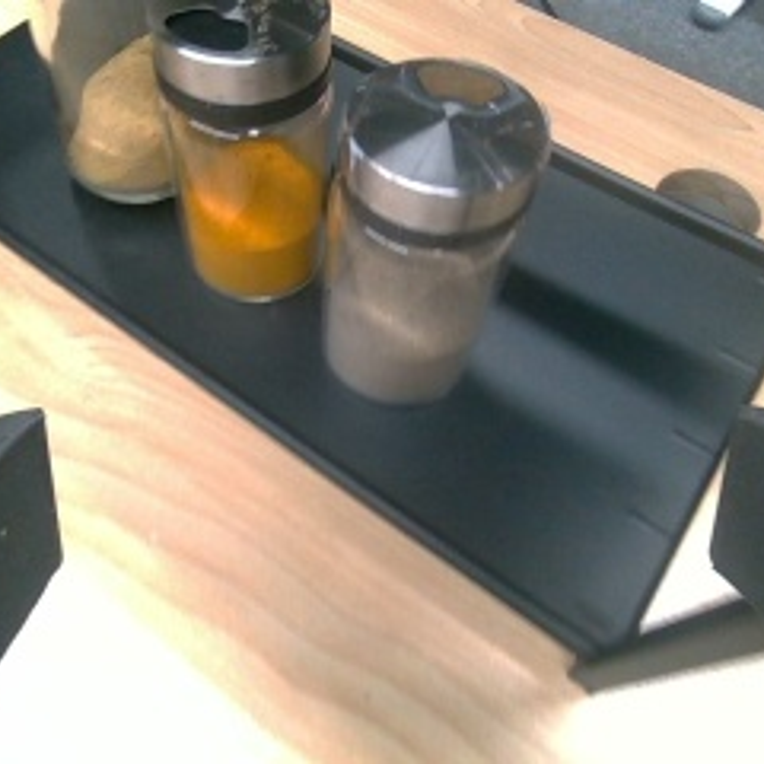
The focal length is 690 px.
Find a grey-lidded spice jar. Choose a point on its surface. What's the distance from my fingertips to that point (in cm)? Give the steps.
Where the fingertips would meet: pixel (371, 422), depth ≈ 11.2 cm
Grey-lidded spice jar: pixel (418, 240), depth ≈ 20.5 cm
Ahead = object depth - fingertip depth = 20.5 - 11.2 = 9.3 cm
Right of the fingertips ≈ 2.1 cm
Down from the fingertips ≈ -4.8 cm
Total distance = √(ahead² + right² + down²) = √(9.3² + 2.1² + (-4.8)²) = 10.7 cm
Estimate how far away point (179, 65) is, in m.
0.210
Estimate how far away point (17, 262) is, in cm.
31.2
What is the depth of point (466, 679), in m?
0.232
